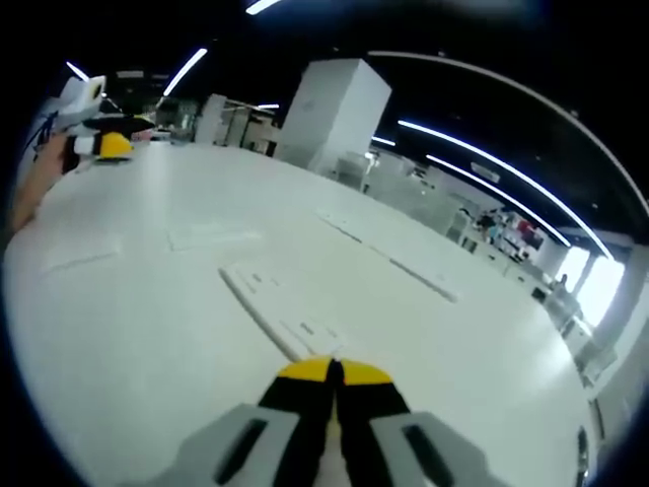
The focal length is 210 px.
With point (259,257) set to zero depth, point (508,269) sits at 1279 millimeters.
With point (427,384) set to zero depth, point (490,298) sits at 200 millimeters.
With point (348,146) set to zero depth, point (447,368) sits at -2395 millimeters.
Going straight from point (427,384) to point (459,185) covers 5526 millimeters.
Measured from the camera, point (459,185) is 4324 millimeters away.
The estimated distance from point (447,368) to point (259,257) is 202 millimeters.
